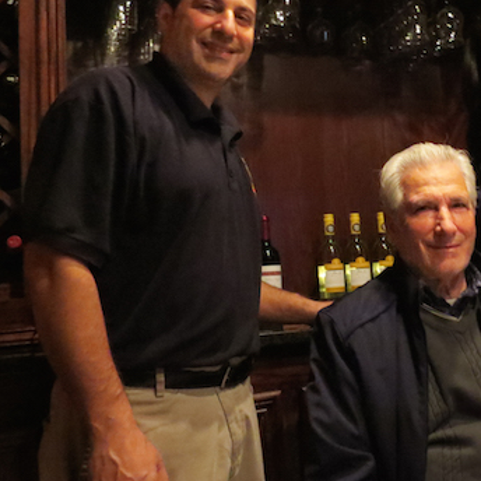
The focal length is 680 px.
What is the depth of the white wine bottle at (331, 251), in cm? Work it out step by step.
Edges: (326, 213), (332, 300)
True size ≈ 25.5 cm
Apparent size = √((332 − 326)² + (300 − 213)²) = 87 px
Distance from the camera = focal length × true size / apparent size = 680 × 25.5 / 87 = 199.3 cm
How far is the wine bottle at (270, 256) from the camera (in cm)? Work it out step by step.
Edges: (267, 216), (271, 286)
True size ≈ 19.5 cm
Apparent size = √((271 − 267)² + (286 − 216)²) = 70 px
Distance from the camera = focal length × true size / apparent size = 680 × 19.5 / 70 = 189.4 cm
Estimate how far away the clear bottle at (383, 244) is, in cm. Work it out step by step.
Edges: (378, 211), (378, 275)
True size ≈ 20.0 cm
Apparent size = 275 − 211 = 64 px
Distance from the camera = focal length × true size / apparent size = 680 × 20.0 / 64 = 212.5 cm
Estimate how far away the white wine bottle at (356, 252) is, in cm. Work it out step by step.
Edges: (355, 212), (355, 290)
True size ≈ 23.3 cm
Apparent size = 290 − 212 = 78 px
Distance from the camera = focal length × true size / apparent size = 680 × 23.3 / 78 = 203.1 cm
